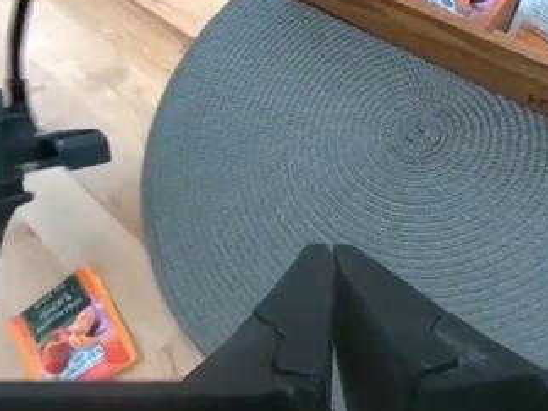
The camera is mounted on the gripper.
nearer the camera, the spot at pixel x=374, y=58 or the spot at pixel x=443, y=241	the spot at pixel x=443, y=241
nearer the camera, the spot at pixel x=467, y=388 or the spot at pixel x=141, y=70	the spot at pixel x=467, y=388
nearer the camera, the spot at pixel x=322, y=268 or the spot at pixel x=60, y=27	the spot at pixel x=322, y=268
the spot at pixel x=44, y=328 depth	35.8 centimeters
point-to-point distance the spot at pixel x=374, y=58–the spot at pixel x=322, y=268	30.4 centimeters
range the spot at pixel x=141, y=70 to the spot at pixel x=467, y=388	40.5 centimeters
